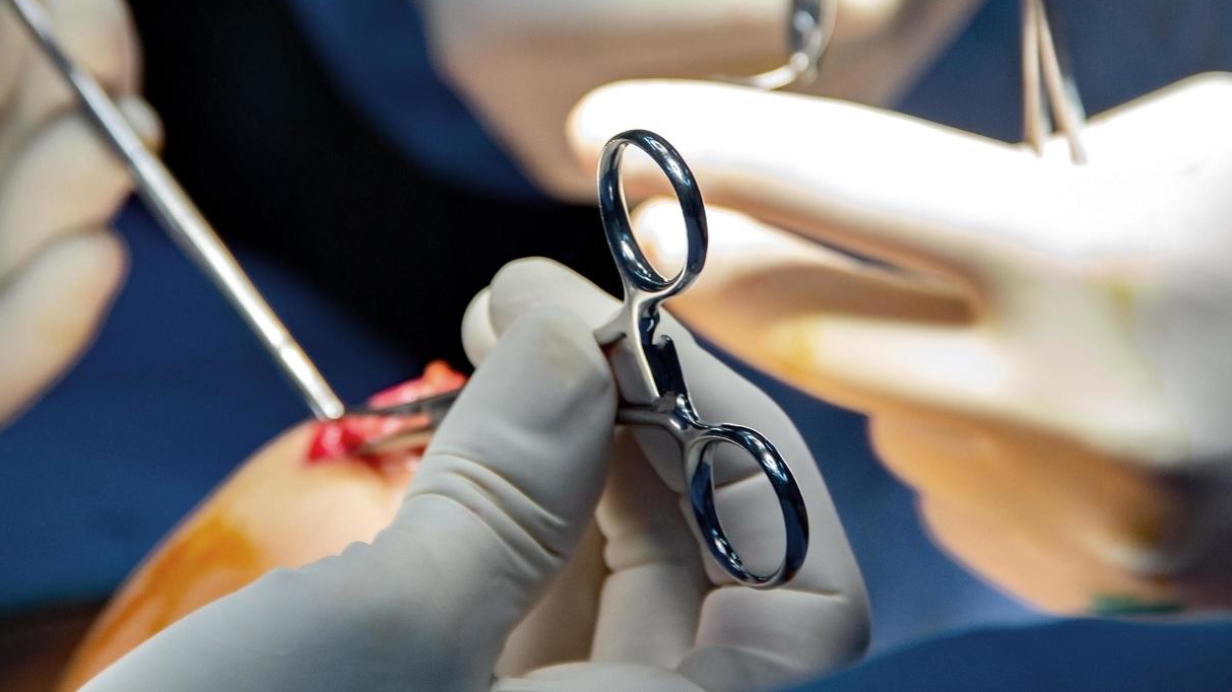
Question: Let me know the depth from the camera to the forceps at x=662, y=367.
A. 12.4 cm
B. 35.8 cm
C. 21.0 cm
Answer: B

